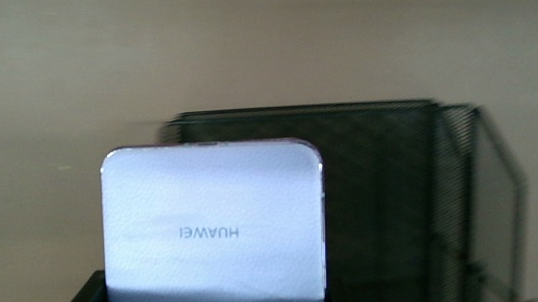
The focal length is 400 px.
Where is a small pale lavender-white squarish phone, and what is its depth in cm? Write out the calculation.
Position in the image: (215, 225)
Edge pixels: (106, 271), (324, 263)
Size in pixels = √((324 - 106)² + (271 - 263)²) = 218 px
Real size ≈ 7.8 cm
Depth = focal length × real size / size in pixels = 400 × 7.8 / 218 = 14.3 cm
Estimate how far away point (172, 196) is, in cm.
14.3
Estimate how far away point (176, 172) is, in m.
0.143
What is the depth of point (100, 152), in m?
0.371
